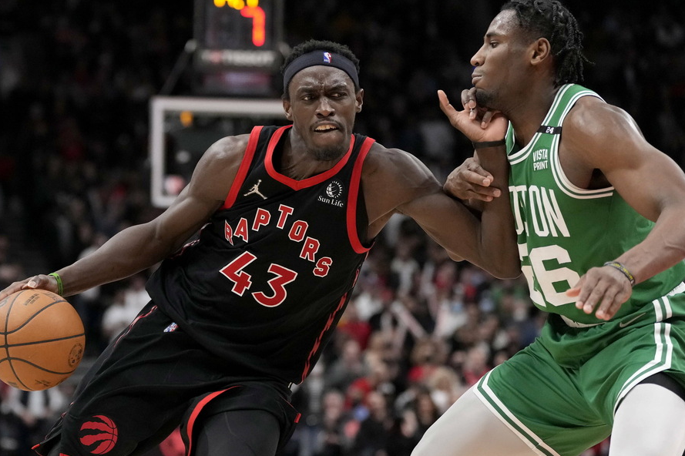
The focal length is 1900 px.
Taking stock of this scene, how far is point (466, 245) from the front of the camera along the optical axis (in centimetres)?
845

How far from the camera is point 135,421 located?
825 cm

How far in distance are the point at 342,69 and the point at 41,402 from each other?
11.3 meters

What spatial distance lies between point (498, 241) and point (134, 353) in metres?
1.70

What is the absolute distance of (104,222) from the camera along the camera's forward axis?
2623 cm

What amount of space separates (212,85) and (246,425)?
11.5 meters

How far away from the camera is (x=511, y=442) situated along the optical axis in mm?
8131

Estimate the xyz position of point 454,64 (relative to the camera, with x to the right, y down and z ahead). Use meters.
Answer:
(2.05, -3.01, 34.95)

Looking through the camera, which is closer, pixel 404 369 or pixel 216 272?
pixel 216 272

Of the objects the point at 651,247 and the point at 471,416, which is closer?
the point at 651,247

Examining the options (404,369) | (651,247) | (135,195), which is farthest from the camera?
(135,195)

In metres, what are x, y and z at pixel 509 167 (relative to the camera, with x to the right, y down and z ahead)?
(0.72, -0.26, 8.21)

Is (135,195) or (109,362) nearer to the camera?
(109,362)

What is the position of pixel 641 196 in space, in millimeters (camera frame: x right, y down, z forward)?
(1081, -113, 6870)

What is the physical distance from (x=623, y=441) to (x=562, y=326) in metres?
1.39

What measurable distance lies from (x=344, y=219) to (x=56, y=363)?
144 cm

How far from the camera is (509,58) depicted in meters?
8.00

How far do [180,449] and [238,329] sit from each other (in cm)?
775

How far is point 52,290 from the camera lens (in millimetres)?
8825

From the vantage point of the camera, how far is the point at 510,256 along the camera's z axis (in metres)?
8.22

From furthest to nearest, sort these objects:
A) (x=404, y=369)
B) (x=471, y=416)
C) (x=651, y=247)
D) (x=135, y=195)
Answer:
(x=135, y=195)
(x=404, y=369)
(x=471, y=416)
(x=651, y=247)

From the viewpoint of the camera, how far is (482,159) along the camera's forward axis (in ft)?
26.8

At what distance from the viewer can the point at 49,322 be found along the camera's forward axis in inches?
330
